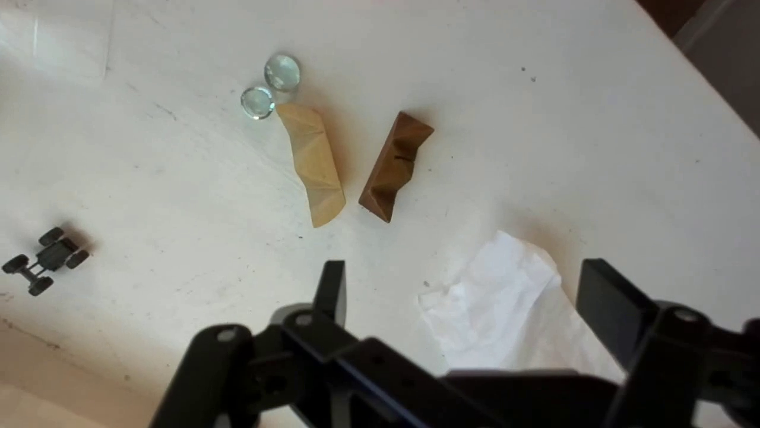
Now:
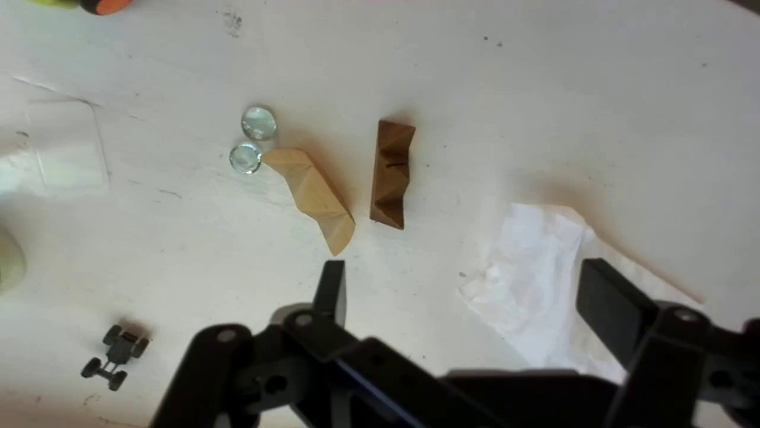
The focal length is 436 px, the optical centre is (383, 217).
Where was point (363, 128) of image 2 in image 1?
[381, 113]
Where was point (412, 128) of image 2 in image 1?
[430, 129]
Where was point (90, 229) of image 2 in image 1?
[66, 119]
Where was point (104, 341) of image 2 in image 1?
[40, 241]
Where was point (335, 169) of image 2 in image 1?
[341, 143]
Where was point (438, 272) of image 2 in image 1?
[405, 274]
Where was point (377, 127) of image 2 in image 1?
[396, 116]
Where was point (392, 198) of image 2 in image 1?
[388, 189]
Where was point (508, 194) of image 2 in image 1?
[494, 221]
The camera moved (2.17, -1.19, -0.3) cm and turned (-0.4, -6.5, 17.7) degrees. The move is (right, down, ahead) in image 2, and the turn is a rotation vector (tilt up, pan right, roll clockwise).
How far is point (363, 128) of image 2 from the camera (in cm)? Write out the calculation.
Match in image 1: (381, 113)
Lens distortion: small
Corrected for the turn = (381, 113) rotated by (0.4, 6.5, -17.7) degrees = (398, 108)
Parallax in x = 398 - 363 = 35 px
Pixels from centre = 398 - 383 = 15 px
Depth = (focal length × move right - pixels from centre × move ahead) / parallax = (436 × 2.17 - 15 × (-0.3)) / 35 = (946.12 - (-4.5)) / 35 = 950.62 / 35 = 27.2 cm
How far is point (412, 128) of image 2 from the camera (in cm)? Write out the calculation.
Match in image 1: (430, 129)
Lens distortion: small
Corrected for the turn = (430, 129) rotated by (0.4, 6.5, -17.7) degrees = (450, 107)
Parallax in x = 450 - 412 = 38 px
Pixels from centre = 450 - 383 = 67 px
Depth = (focal length × move right - pixels from centre × move ahead) / parallax = (436 × 2.17 - 67 × (-0.3)) / 38 = (946.12 - (-20.1)) / 38 = 966.22 / 38 = 25.4 cm
